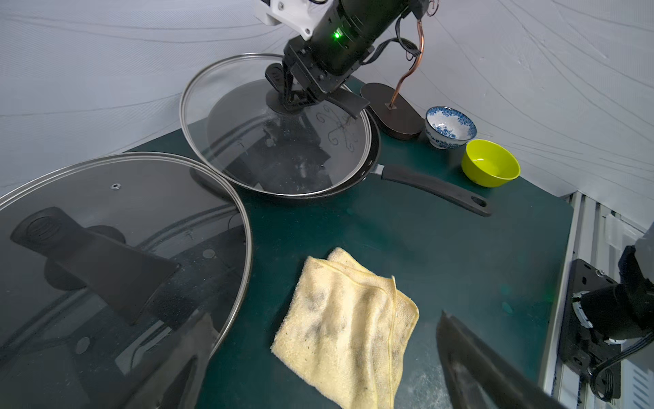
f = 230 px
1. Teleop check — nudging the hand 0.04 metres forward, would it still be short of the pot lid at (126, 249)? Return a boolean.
true
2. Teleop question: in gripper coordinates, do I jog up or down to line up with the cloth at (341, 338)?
Down.
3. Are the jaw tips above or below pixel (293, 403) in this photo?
Above.
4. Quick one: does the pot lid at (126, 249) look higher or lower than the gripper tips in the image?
Higher.
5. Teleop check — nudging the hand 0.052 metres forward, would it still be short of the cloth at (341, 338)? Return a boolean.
true
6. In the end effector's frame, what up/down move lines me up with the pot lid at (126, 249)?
2.9 centimetres down.
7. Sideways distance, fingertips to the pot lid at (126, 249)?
16.0 centimetres to the left.
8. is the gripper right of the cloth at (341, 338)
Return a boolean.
false
